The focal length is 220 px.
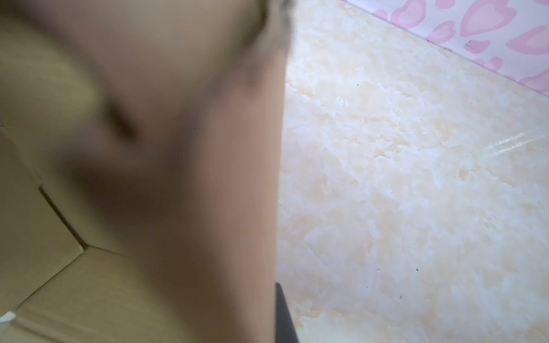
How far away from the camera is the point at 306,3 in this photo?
0.423 meters

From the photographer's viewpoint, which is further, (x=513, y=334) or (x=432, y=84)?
(x=432, y=84)

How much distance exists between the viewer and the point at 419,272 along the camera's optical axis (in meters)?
0.309

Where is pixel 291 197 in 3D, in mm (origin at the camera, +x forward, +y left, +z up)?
(301, -22, -33)

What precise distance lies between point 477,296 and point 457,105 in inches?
11.51

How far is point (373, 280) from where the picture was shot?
291 millimetres

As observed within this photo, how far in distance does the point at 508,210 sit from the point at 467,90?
0.209 metres

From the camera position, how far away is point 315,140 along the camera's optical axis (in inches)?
13.25

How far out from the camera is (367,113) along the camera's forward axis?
0.373 m

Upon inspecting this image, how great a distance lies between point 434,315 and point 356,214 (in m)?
0.146

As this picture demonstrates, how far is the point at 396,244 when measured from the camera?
0.313m

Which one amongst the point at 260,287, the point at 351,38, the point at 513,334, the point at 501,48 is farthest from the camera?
the point at 501,48

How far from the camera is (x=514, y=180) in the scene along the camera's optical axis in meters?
0.394

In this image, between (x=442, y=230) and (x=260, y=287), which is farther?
(x=442, y=230)

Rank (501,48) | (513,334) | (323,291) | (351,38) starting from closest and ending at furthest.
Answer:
(323,291)
(513,334)
(351,38)
(501,48)

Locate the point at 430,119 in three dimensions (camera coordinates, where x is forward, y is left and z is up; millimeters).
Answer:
(398, -265, 83)

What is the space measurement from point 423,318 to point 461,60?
0.450 m

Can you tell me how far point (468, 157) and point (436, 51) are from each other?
0.208 meters

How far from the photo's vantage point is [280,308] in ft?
0.255

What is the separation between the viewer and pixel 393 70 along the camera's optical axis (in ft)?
1.363

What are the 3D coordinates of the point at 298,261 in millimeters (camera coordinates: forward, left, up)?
(279, -28, -103)

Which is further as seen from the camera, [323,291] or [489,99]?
[489,99]

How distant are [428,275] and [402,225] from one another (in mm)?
65
